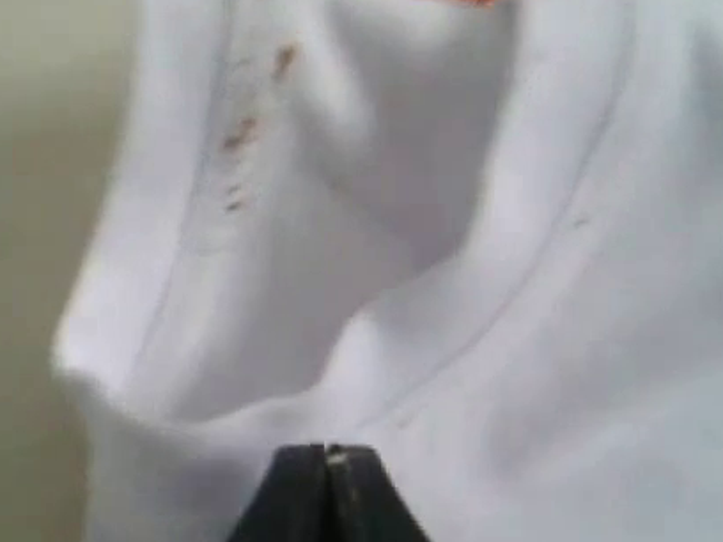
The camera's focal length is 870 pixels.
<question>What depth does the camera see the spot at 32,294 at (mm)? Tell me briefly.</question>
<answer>Looking through the camera, the spot at 32,294 is about 171 millimeters away.</answer>
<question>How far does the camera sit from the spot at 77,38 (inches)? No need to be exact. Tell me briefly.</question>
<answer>The range from the camera to the spot at 77,38 is 7 inches.</answer>
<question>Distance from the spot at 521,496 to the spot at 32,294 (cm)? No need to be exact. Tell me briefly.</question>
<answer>distance from the spot at 32,294 to the spot at 521,496 is roughly 10 centimeters</answer>
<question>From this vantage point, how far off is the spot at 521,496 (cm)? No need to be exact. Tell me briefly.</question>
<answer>Measured from the camera, the spot at 521,496 is 16 centimeters away.</answer>
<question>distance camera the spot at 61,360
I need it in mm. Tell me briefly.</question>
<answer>The camera is separated from the spot at 61,360 by 162 millimeters.</answer>
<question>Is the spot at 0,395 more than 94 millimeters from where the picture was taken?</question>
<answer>Yes.</answer>
